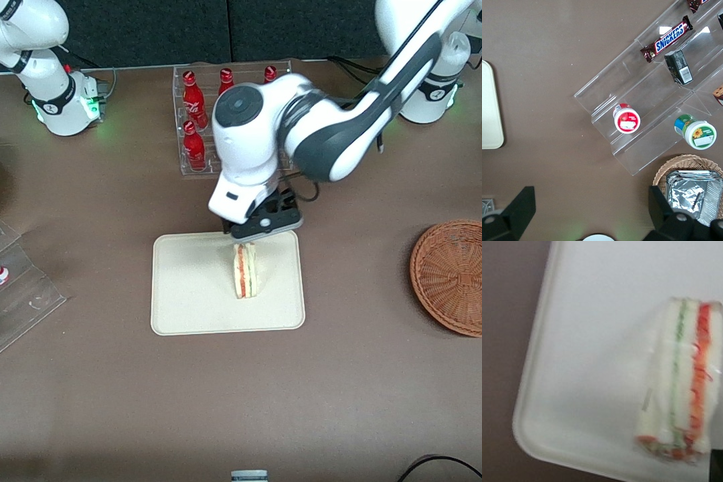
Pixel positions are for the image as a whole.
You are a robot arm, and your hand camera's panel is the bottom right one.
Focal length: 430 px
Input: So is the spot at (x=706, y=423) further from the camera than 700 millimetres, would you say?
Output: No
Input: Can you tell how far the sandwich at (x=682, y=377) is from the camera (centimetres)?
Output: 36.6 centimetres
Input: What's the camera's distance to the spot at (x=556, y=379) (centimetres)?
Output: 41.5 centimetres
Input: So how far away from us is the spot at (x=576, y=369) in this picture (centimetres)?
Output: 41.2 centimetres
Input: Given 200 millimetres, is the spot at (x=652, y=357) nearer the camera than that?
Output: No
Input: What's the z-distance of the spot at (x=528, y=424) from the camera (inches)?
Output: 16.7 inches
